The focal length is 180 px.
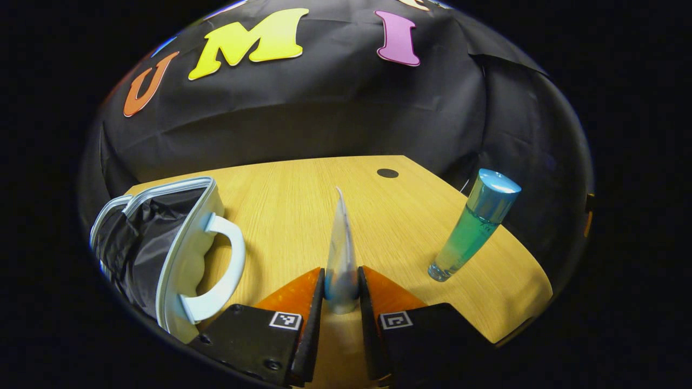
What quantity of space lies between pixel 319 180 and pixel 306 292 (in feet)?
0.981

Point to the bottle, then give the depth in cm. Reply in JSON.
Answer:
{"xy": [473, 226], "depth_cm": 10.7}

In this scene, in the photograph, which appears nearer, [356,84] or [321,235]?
[321,235]

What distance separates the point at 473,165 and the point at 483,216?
67.3 cm

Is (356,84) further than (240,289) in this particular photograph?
Yes

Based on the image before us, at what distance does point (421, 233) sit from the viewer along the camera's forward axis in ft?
0.770

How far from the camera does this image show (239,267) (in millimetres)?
124

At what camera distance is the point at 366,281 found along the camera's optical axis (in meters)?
0.113

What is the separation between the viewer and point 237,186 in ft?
1.099

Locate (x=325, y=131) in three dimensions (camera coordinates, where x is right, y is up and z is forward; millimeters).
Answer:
(-50, 204, 432)

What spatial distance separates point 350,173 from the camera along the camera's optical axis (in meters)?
0.408

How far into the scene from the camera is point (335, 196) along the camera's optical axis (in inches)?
12.44

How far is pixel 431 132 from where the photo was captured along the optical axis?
0.479 metres

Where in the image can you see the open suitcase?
(162, 243)

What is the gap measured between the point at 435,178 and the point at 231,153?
56.7 centimetres

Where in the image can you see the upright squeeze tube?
(341, 253)

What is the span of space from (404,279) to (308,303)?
12.4 centimetres

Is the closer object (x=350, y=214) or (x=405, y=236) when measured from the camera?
(x=405, y=236)

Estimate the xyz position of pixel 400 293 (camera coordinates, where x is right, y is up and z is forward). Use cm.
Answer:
(3.8, -7.1, 9.5)

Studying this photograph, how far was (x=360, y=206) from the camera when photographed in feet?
0.962
